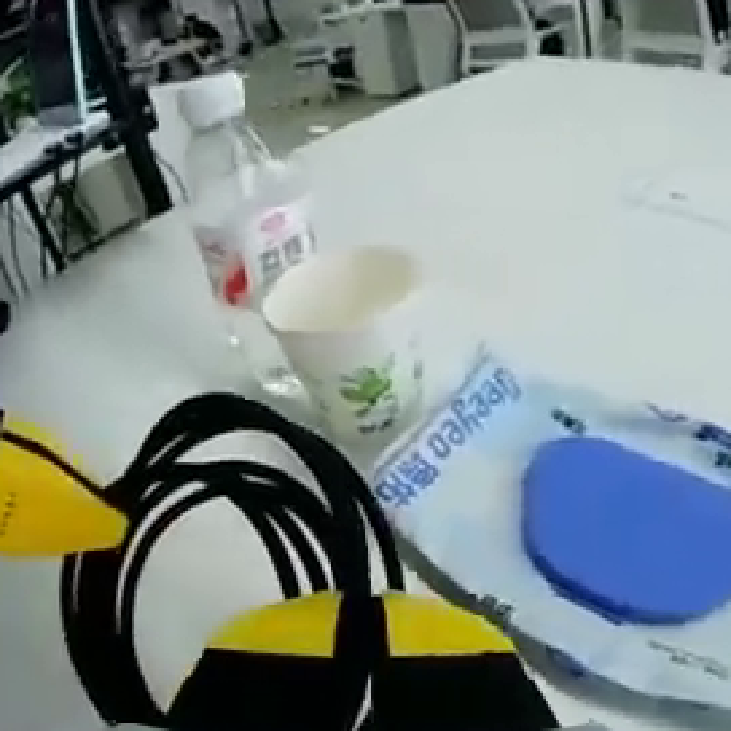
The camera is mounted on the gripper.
The width across the paper cup at column 369, row 323 works out to 5.9 cm.
The physical length of the paper cup at column 369, row 323 comes to roughly 8.9 cm.
The range from the camera to the bottle at column 251, row 208 is 25.9 cm.
The distance separating the paper cup at column 369, row 323 and the bottle at column 251, row 208 is roughly 8.4 cm.
